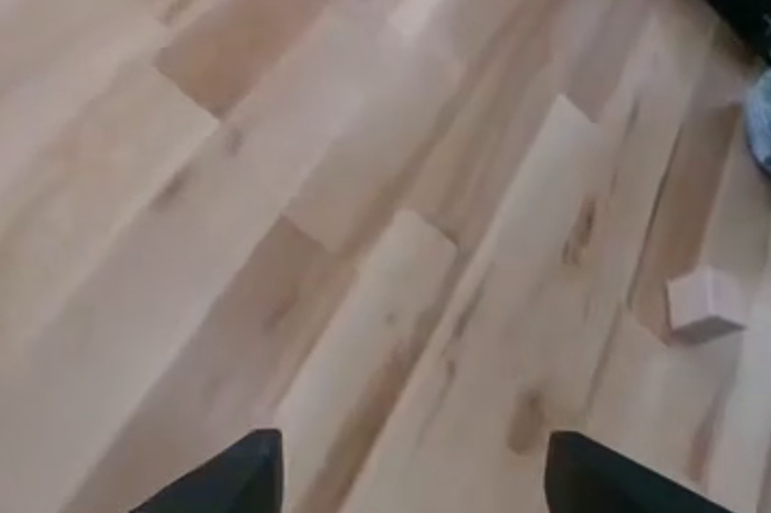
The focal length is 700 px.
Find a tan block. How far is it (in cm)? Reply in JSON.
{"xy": [707, 302], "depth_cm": 38.1}
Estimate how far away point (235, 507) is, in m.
0.078
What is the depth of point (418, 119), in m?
0.358
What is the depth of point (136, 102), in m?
0.288
